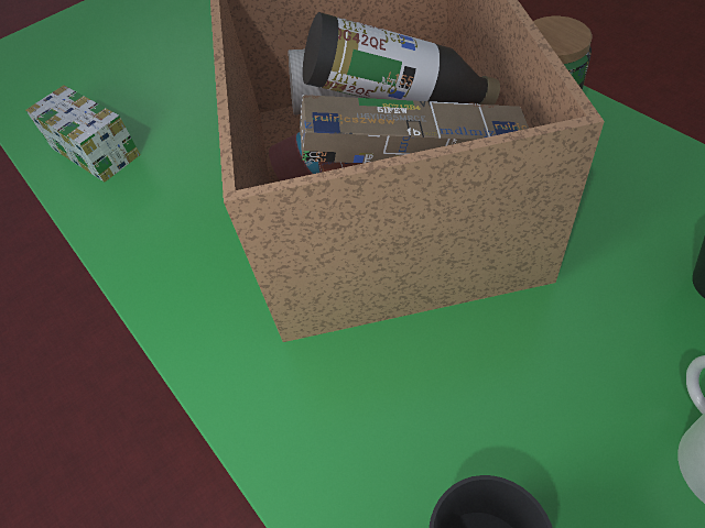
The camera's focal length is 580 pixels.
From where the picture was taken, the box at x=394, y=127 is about 47.8 centimeters away.
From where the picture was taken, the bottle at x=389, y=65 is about 52.0 centimeters away.
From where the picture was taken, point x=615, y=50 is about 201.3 centimeters away.
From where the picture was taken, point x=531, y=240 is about 55.2 centimeters away.
